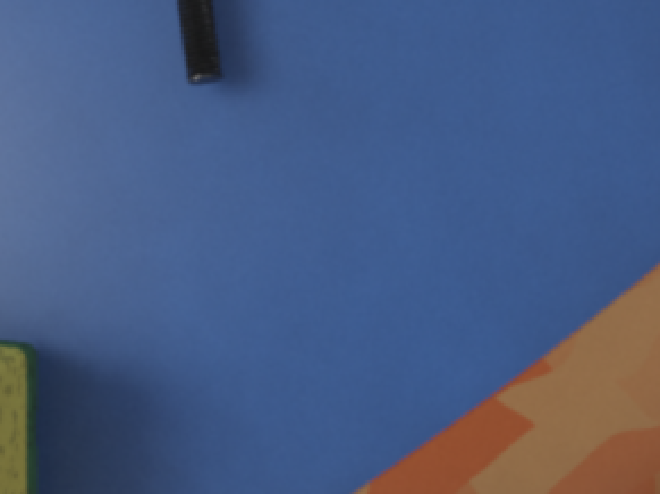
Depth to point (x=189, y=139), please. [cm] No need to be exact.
Around 16 cm.
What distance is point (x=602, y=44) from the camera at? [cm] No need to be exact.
Somewhere near 16 cm.
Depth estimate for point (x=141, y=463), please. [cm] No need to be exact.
Roughly 16 cm from the viewpoint.
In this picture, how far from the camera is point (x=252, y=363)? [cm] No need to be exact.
Depth: 16 cm.
